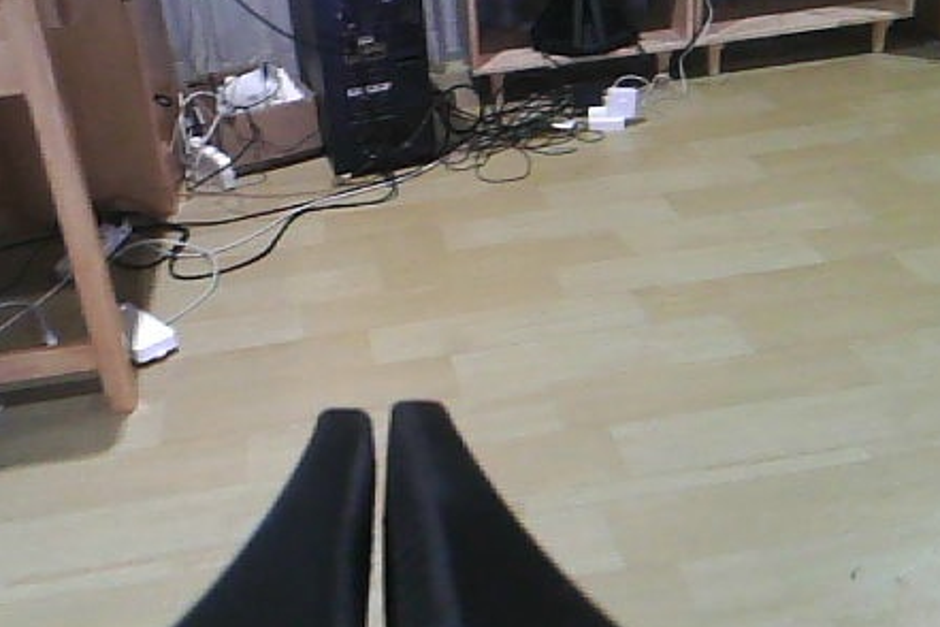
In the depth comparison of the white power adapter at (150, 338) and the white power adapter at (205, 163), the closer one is the white power adapter at (150, 338).
